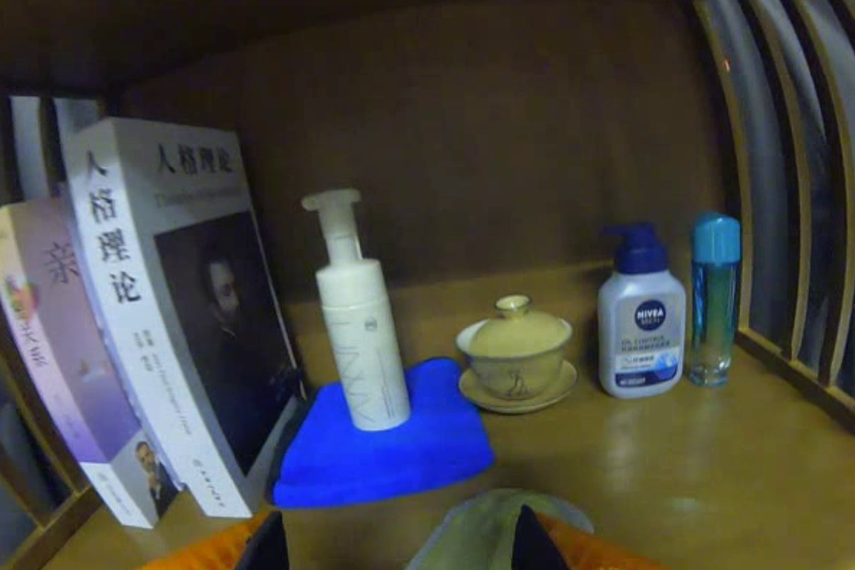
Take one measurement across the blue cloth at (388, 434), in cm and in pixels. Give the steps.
True size ≈ 12.8 cm
Edge pixels: (284, 459), (478, 414)
Size in pixels = √((478 - 284)² + (459 - 414)²) = 199 px
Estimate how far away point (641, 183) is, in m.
0.334
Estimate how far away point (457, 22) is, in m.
0.295
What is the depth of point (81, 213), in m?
0.189
